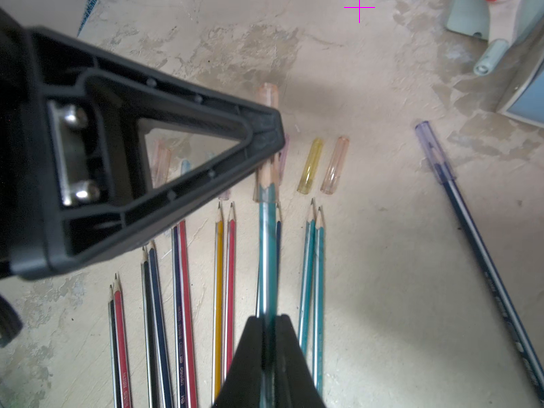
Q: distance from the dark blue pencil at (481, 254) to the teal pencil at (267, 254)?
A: Approximately 0.149 m.
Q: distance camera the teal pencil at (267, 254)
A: Approximately 0.103 m.
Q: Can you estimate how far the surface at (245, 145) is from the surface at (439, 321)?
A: Approximately 0.168 m.
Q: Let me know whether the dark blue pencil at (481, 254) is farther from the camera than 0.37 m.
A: No.
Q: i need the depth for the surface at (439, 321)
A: Approximately 0.156 m.
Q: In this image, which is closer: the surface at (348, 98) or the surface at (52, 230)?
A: The surface at (52, 230).
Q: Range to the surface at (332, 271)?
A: Approximately 0.184 m.
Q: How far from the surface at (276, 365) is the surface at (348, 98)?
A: Approximately 0.209 m.
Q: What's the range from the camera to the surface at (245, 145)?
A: Approximately 0.097 m.
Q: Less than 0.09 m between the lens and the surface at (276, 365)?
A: Yes.
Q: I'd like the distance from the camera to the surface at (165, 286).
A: Approximately 0.228 m.
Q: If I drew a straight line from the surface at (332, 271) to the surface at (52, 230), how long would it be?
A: Approximately 0.168 m.
